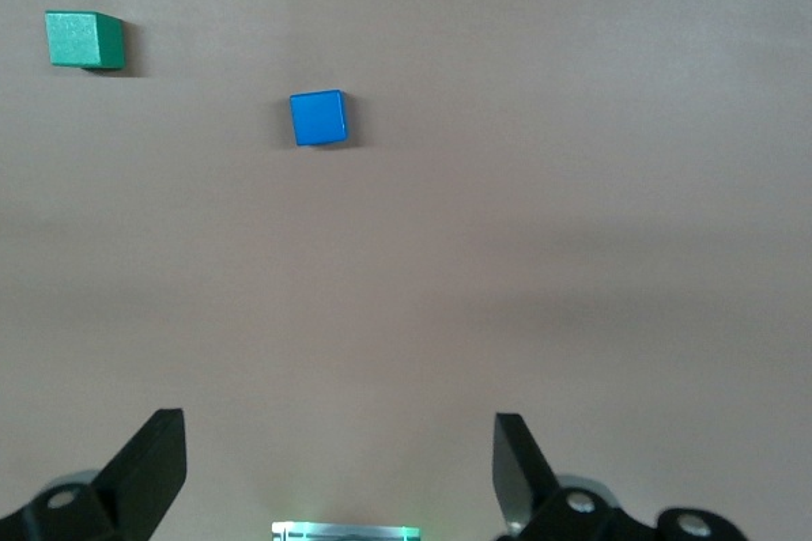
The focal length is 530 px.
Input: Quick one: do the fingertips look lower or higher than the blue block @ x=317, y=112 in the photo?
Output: lower
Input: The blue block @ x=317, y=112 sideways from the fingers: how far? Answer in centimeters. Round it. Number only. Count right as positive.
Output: -5
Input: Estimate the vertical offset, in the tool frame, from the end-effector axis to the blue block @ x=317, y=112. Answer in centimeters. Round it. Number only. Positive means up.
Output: 14
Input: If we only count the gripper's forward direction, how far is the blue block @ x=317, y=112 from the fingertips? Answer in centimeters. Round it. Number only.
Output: 37
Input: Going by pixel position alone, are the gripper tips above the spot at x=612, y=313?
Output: no
